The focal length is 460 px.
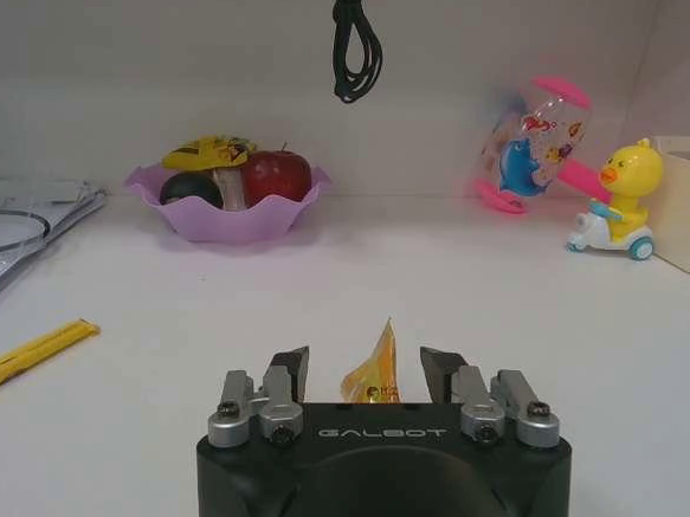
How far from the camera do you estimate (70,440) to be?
0.240m

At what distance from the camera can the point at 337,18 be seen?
1.123 ft

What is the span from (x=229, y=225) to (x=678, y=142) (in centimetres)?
50.6

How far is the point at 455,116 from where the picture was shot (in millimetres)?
632

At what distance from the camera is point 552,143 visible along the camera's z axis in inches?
22.13

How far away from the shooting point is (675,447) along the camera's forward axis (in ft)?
0.852

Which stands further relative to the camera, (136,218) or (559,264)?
(136,218)

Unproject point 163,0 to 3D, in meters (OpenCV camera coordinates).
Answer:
(-0.206, -0.294, 0.522)

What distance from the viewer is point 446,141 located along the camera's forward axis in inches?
25.43

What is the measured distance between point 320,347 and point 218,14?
42.6 centimetres

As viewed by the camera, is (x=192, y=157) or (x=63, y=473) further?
(x=192, y=157)

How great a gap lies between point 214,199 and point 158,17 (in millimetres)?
234

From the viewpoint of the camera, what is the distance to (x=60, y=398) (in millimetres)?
267

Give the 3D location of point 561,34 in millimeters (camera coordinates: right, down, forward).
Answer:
(286, -296, 607)

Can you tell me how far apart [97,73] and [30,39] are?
0.074 metres

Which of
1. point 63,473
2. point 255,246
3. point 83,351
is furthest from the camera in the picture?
point 255,246

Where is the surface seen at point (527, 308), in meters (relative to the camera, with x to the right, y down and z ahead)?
(0.155, 0.043, 0.395)

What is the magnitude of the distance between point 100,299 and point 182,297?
6.4 centimetres

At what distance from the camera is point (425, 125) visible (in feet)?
2.073

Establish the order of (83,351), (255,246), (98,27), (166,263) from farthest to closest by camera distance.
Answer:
(98,27) > (255,246) > (166,263) > (83,351)

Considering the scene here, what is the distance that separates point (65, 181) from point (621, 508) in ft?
2.094

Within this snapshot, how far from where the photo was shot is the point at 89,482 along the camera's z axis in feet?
0.718

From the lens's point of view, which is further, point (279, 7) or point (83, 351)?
point (279, 7)
